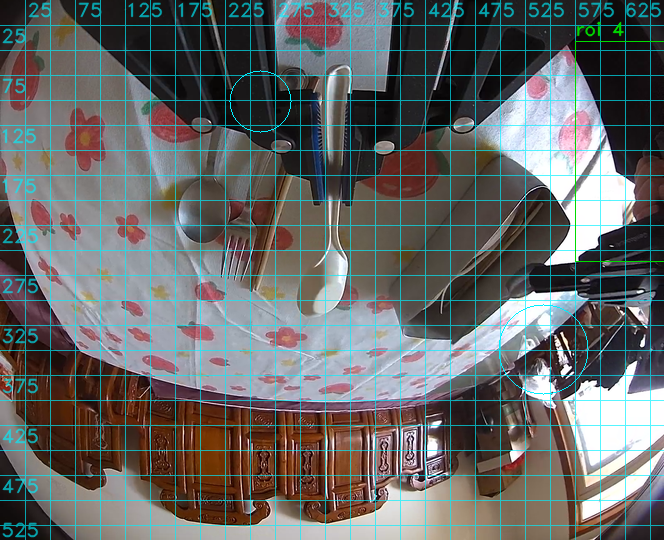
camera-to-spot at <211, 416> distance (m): 0.91
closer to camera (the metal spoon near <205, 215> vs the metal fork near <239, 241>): metal spoon
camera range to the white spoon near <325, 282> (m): 0.14
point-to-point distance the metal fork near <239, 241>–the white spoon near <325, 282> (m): 0.11
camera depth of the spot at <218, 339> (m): 0.33
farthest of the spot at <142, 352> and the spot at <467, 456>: spot at <467, 456>
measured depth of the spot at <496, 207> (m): 0.17
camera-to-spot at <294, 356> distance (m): 0.39
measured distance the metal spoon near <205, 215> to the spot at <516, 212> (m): 0.30
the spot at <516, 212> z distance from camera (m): 0.22
